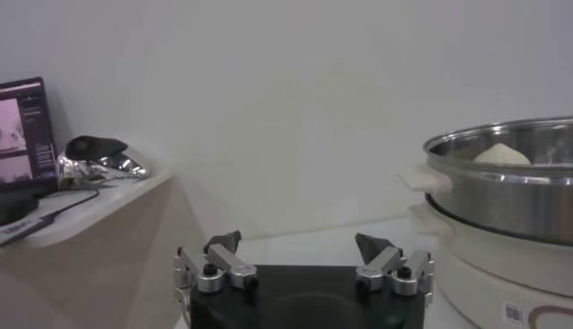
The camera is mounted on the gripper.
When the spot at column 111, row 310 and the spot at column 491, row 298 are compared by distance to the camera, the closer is the spot at column 491, row 298.
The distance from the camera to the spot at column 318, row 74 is 65cm.
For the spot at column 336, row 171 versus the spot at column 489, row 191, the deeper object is the spot at column 336, row 171.
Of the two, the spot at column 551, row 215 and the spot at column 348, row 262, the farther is the spot at column 348, row 262.
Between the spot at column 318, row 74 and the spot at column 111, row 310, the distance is 85cm.
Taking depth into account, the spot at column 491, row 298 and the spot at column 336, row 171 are 40cm apart.
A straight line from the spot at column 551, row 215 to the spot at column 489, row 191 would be 5cm long.
